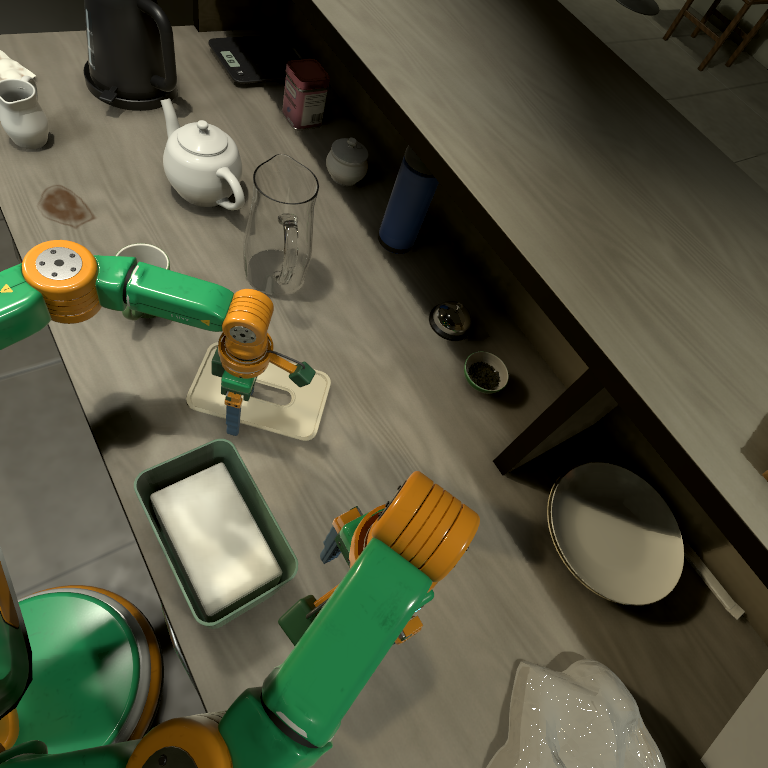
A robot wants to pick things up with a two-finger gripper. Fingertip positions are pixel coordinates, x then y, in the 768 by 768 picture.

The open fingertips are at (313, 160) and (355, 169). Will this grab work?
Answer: No

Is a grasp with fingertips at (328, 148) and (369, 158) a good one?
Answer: Yes

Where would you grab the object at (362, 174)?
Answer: [[327, 148], [369, 160]]

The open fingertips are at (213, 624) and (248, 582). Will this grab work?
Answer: No

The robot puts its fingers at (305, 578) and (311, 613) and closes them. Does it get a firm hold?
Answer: No

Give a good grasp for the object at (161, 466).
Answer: [[234, 498], [264, 480]]

